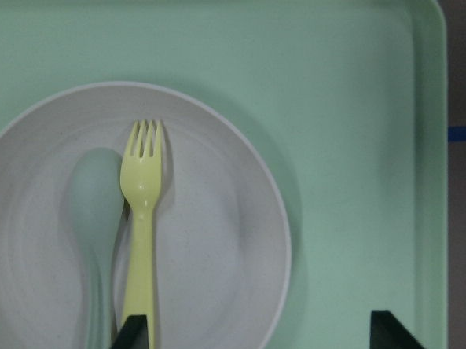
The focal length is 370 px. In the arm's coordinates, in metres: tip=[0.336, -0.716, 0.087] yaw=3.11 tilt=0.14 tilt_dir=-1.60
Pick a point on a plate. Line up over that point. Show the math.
Plate: pixel (223, 240)
Going straight down, the gripper lands at: (249, 282)
Gap right in the image ~ -0.017 m
Gap up in the image ~ 0.028 m
Image right, in the arm's axes = (cos(yaw), sin(yaw)) = (cos(3.11), sin(3.11)) = (-1.000, 0.032)
Image up, in the arm's axes = (-sin(yaw), cos(yaw)) = (-0.032, -1.000)
Move = gap right * image right + gap up * image up = -0.017 * (-1.000, 0.032) + 0.028 * (-0.032, -1.000) = (0.016, -0.029) m
Target = tip + move = (0.336, -0.716) + (0.016, -0.029) = (0.352, -0.745) m
Length of the move = sqrt(0.016**2 + (-0.029)**2) = 0.033 m
Lined up before moving (within 0.02 m)? 0.033 >= 0.02, so no
